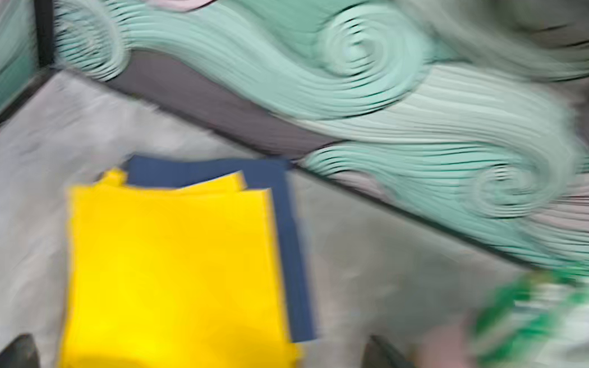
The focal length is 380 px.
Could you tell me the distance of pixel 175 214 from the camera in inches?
15.75

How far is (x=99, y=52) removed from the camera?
53.2 centimetres

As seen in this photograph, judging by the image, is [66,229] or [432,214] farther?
[432,214]

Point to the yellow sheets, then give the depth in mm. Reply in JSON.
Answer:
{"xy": [170, 288], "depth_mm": 363}

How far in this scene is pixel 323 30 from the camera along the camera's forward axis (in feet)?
1.625

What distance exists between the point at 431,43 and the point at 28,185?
0.516 meters

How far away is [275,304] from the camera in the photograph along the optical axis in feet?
1.293

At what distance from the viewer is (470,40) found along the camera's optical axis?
19.60 inches

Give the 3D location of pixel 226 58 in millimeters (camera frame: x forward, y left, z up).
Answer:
(529, 99, 170)

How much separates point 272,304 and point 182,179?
0.529ft

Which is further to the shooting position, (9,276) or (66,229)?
(66,229)

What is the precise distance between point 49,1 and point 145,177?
311 mm

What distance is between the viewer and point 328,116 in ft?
1.918

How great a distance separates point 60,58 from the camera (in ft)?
1.771

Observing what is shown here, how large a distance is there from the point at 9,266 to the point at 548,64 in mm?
637

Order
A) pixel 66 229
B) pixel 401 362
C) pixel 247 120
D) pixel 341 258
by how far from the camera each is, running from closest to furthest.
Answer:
1. pixel 401 362
2. pixel 66 229
3. pixel 341 258
4. pixel 247 120

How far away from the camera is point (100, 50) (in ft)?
1.734

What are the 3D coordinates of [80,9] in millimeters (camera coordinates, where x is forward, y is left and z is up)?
(485, 318, 243)
